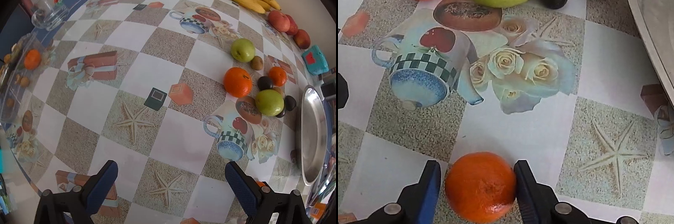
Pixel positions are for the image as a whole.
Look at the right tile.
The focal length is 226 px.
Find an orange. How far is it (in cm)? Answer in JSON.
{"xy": [480, 193], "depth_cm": 9.9}
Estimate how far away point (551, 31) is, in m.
0.145
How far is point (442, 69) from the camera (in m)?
0.149
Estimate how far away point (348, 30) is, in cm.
17.5
